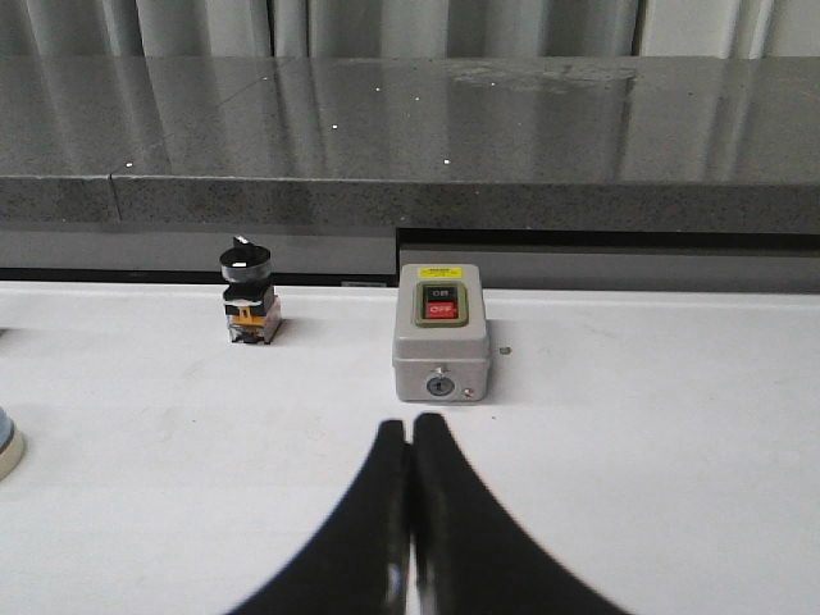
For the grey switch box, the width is 2.2 in.
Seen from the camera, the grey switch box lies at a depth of 14.7 in.
